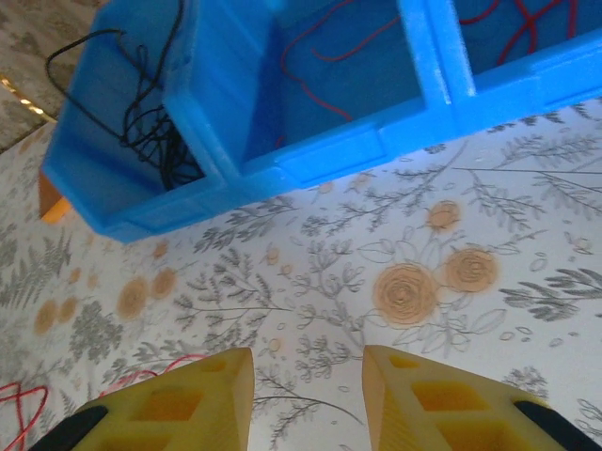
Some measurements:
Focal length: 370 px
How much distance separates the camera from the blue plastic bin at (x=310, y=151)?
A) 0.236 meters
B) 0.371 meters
A)
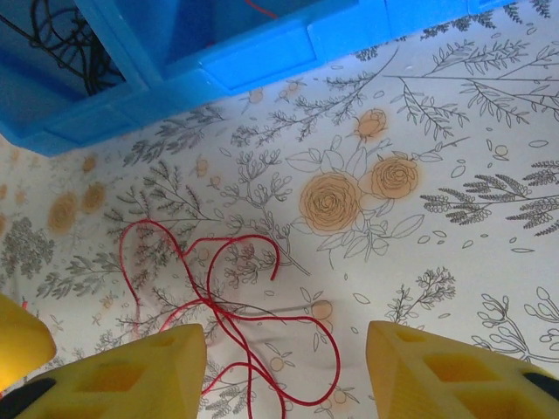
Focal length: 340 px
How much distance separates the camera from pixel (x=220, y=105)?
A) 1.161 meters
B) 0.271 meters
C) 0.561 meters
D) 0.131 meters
B)
